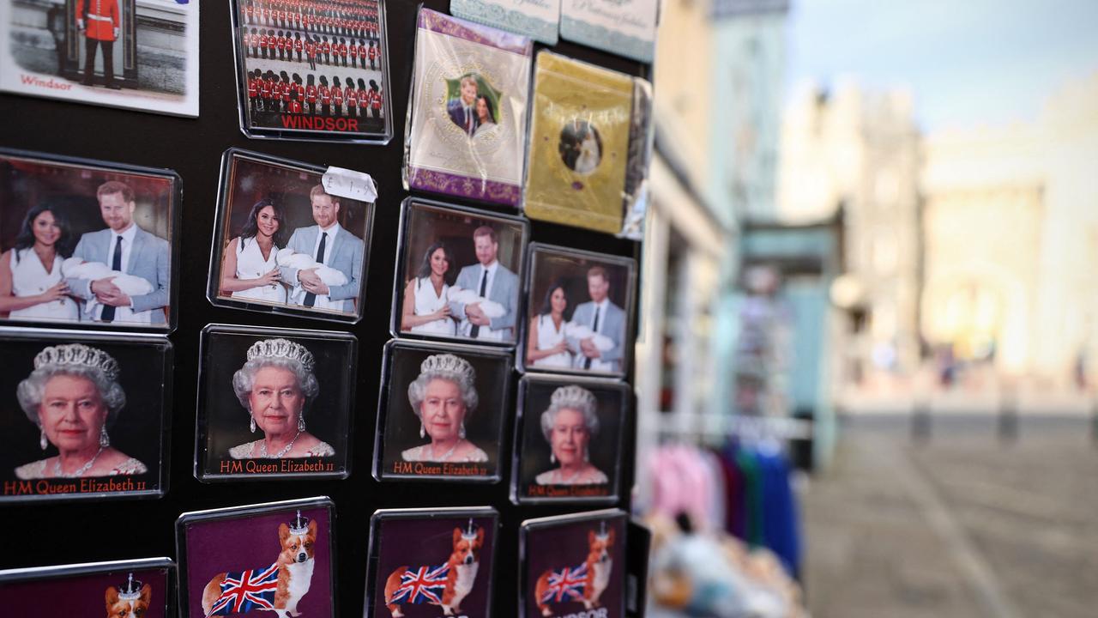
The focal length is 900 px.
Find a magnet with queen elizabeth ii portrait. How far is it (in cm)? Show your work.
Pixel: (274, 403)
Edges: (195, 446), (355, 362)
Apparent size = sqrt((355 - 195)^2 + (446 - 362)^2) = 181 px
True size: about 7.7 cm
Distance from the camera = focal length * true size / apparent size = 900 * 7.7 / 181 = 38.3 cm
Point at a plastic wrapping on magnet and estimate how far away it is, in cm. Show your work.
Pixel: (467, 109)
Edges: (466, 21), (467, 196)
Apparent size = sqrt((467 - 466)^2 + (196 - 21)^2) = 175 px
True size: about 8.2 cm
Distance from the camera = focal length * true size / apparent size = 900 * 8.2 / 175 = 42.2 cm
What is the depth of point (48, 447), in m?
0.341
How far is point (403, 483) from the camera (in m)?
0.410
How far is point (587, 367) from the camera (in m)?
0.454
